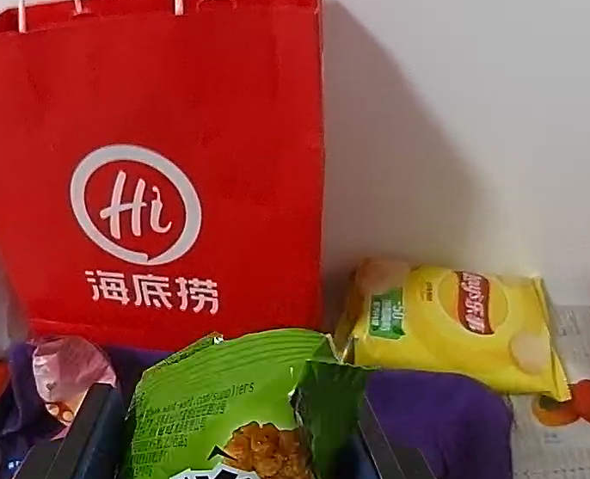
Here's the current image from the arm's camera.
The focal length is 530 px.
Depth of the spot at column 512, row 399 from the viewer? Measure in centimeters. About 37.3 cm
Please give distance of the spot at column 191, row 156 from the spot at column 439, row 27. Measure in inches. About 7.6 in
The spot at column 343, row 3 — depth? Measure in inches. About 12.9 in
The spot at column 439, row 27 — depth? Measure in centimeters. About 33.5 cm
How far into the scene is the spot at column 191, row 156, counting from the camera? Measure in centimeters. About 28.1 cm
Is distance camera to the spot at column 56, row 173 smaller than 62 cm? Yes
